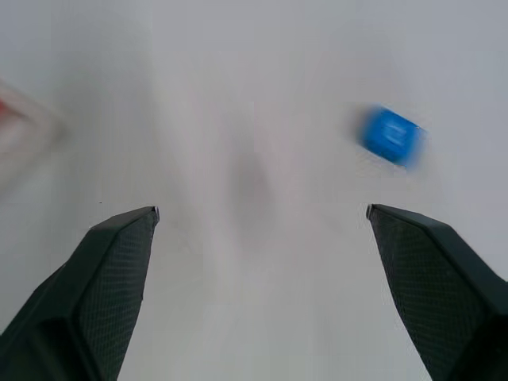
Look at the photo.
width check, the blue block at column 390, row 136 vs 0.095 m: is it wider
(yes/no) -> No.
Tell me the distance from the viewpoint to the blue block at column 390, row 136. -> About 0.188 m.
